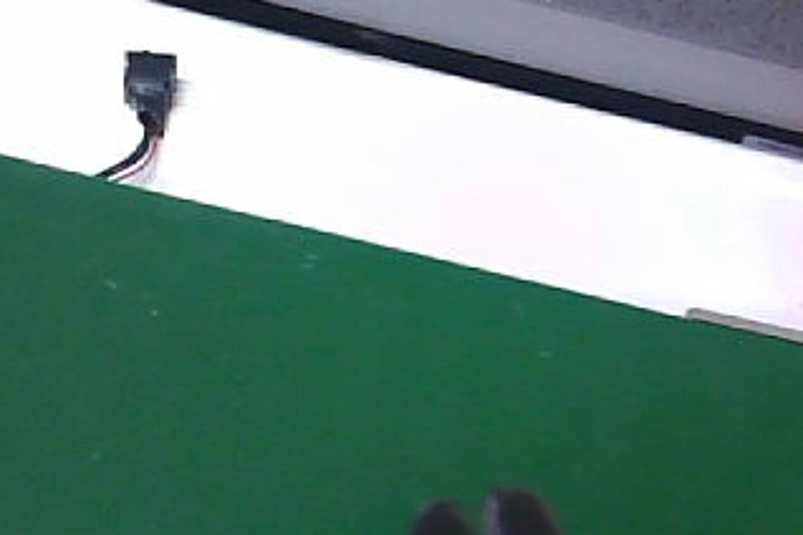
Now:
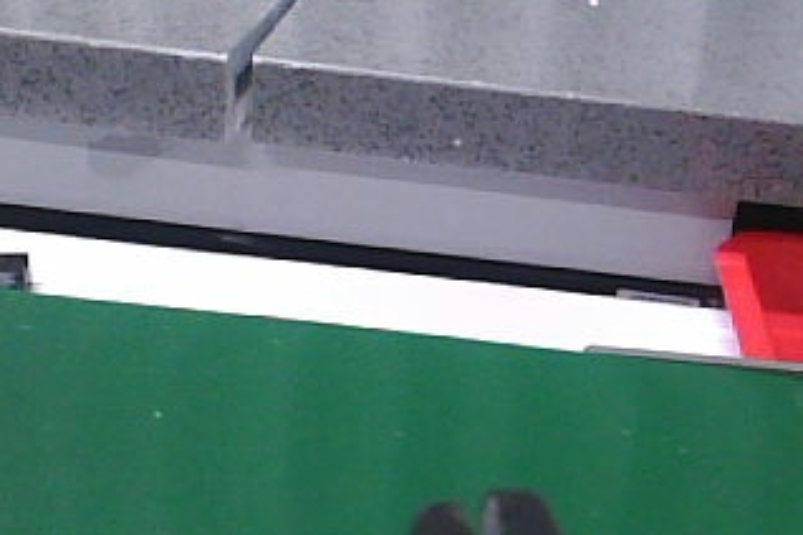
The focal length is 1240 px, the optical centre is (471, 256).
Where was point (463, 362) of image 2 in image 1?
[570, 322]
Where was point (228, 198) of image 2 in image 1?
[368, 1]
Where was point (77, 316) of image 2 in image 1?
[220, 233]
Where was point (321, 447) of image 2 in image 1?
[431, 422]
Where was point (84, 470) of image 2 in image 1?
[224, 433]
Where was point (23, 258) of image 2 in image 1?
[172, 60]
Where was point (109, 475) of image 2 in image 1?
[246, 440]
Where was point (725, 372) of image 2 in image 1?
out of view
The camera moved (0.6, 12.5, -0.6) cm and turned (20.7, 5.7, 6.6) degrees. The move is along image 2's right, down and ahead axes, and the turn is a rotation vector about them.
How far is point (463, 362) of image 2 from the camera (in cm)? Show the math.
Same point in image 1: (570, 322)
Lens distortion: small
Without the rotation = (570, 322) rotated by (-20.7, -5.7, -6.6) degrees = (484, 794)
Shift in y = 794 - 362 = 432 px
Pixels from centre = 794 - 256 = 538 px
Depth = (focal length * move down - pixels from centre * move ahead) / shift = (1240 * 12.5 - 538 * (-0.6)) / 432 = (15500 - (-322.8)) / 432 = 15822.8 / 432 = 36.6 cm
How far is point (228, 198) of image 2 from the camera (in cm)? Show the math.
Same point in image 1: (368, 1)
Lens distortion: small
Without the rotation = (368, 1) rotated by (-20.7, -5.7, -6.6) degrees = (239, 474)
Shift in y = 474 - 198 = 276 px
Pixels from centre = 474 - 256 = 218 px
Depth = (focal length * move down - pixels from centre * move ahead) / shift = (1240 * 12.5 - 218 * (-0.6)) / 276 = (15500 - (-130.8)) / 276 = 15630.8 / 276 = 56.6 cm
